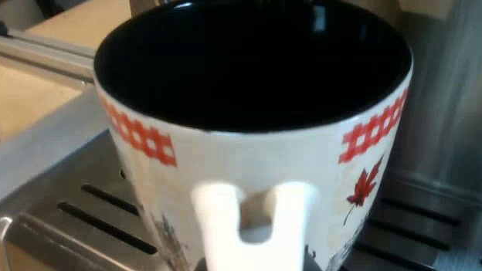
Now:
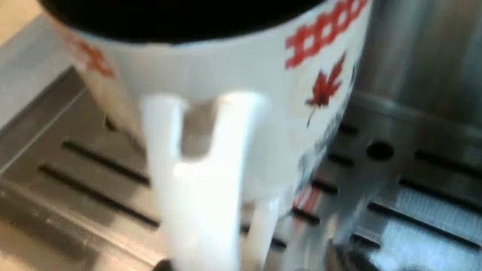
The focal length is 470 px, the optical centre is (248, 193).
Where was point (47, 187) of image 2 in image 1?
[64, 220]
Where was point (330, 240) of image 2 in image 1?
hidden
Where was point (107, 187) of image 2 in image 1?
[116, 221]
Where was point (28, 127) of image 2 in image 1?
[53, 177]
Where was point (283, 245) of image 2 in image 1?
hidden
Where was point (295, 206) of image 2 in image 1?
hidden
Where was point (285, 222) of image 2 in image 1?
hidden
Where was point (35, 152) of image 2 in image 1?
[57, 194]
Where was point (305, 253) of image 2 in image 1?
out of view
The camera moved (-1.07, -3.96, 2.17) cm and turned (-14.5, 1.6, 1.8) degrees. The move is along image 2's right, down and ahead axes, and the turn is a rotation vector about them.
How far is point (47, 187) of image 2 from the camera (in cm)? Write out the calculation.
Match in image 1: (64, 220)
Lens distortion: small
Corrected for the turn = (64, 220) rotated by (14.5, -1.6, -1.8) degrees = (45, 106)
Disparity in y = 106 - 187 = -81 px
Pixels from centre = 106 - 193 = -87 px
Depth = (focal length × move down - pixels from centre × move ahead) / disparity = (470 × (-3.96) - (-87) × 2.17) / (-81) = (-1861.2 - (-188.79)) / (-81) = -1672.41 / (-81) = 20.6 cm
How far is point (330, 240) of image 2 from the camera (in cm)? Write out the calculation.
Match in image 1: hidden, so can't triangulate
Depth ≈ 17.8 cm
